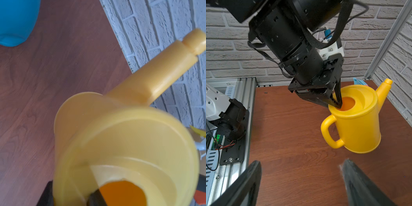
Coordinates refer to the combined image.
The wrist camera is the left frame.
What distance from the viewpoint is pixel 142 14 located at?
48.5 centimetres

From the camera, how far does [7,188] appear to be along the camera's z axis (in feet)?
0.758

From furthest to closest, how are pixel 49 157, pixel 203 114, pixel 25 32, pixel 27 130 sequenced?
pixel 203 114 → pixel 49 157 → pixel 27 130 → pixel 25 32

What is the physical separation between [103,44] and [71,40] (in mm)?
145

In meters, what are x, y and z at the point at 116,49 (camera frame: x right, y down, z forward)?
(0.044, -0.188, 0.536)

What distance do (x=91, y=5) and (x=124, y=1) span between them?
11.6 centimetres

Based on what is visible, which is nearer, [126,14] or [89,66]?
[89,66]

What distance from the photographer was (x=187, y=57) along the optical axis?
0.104 metres

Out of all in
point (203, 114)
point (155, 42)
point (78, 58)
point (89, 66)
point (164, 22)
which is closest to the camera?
point (78, 58)

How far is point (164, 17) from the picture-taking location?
47.6 centimetres

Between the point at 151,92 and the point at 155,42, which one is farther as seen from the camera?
the point at 155,42

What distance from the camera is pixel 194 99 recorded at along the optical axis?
0.674 m

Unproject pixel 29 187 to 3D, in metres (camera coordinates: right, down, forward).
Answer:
(-0.171, 0.186, 0.270)

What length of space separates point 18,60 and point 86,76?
0.201 meters

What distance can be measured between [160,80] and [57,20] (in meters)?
0.323

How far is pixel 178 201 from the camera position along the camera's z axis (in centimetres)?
9.3

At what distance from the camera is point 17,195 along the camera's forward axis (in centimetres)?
24.8

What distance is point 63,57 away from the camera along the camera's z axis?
34.4 cm

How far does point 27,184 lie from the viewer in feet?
0.872

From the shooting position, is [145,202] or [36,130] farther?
[36,130]

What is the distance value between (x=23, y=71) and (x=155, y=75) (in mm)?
262

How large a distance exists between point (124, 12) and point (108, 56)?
14.3cm

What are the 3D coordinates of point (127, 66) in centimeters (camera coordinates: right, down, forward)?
(9.3, -14.1, 60.1)
